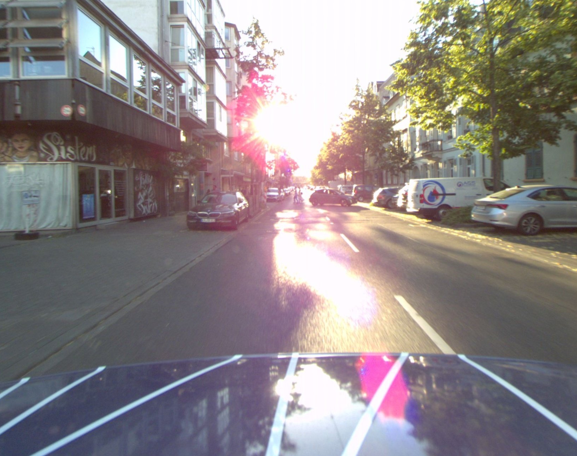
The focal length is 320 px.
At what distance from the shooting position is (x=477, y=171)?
22.0 m

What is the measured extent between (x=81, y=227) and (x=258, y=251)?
6680mm

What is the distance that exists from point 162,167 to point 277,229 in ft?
24.1

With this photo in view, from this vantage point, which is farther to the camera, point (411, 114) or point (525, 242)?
point (411, 114)

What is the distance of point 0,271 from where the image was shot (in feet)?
22.4

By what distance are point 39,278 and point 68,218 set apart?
17.6 feet

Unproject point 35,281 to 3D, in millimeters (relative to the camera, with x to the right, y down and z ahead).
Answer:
(-4612, 928, 6173)

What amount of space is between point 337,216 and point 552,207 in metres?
9.98

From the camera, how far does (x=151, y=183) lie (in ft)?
51.8

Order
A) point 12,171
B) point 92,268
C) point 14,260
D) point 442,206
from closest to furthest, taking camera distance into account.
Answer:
point 92,268 → point 14,260 → point 12,171 → point 442,206

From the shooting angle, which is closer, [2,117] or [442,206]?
[2,117]

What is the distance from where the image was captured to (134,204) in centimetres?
1439

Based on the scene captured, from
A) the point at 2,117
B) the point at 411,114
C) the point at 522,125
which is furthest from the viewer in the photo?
the point at 411,114

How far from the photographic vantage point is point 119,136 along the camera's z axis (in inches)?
438

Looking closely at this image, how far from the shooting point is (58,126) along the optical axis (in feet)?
32.9

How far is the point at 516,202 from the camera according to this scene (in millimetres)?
9333

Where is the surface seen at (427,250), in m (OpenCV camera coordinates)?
(3.66, 0.56, 8.48)

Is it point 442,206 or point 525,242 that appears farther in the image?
point 442,206

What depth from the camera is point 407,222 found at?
1508 centimetres

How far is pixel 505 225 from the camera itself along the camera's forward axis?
368 inches

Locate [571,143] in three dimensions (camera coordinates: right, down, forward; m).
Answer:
(12.91, -3.86, 14.06)

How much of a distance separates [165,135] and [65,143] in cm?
488

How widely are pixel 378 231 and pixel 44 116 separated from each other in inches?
436
